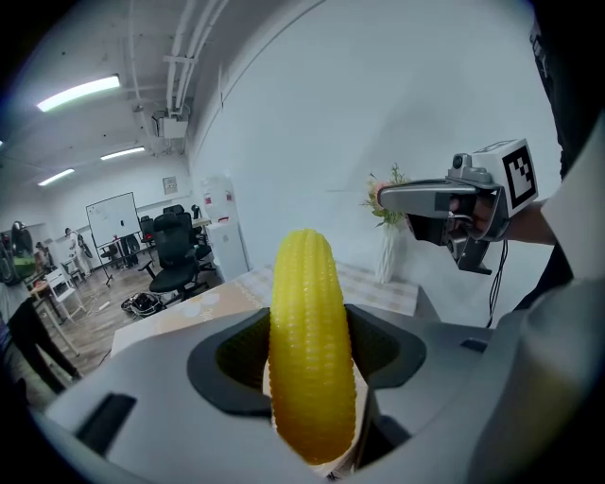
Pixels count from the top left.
If I drew a straight line from the spot at x=261, y=287 to the corn at pixel x=307, y=340, how long would it be in mm? Number only.
468
Please give distance of the spot at x=286, y=292 from the spot at x=338, y=156. Use mm. Number only.
562
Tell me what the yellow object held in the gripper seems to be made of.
It seems to be made of smooth, shiny plastic, like a toy or imitation food.
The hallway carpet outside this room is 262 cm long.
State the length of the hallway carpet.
262 cm
How far is the spot at x=310, y=308 from where the picture was taken in mm? Number only.
88
Identify the one closer to the camera: the corn at pixel x=307, y=340 or the spot at x=286, y=292.
corn at pixel x=307, y=340
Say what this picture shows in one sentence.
A wide-angle view from a gripper holding a yellow ear of corn in an office-like room, with a second handheld gripper near a vase of flowers.
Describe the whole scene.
A gripper in the foreground holds a yellow ear of corn in front of a table with a checkered cloth and a vase of flowers. On the right, a person's hand holds another gripper device with a black-and-white square marker on it. Behind them is a white-walled room with office chairs, a whiteboard and ceiling lights.
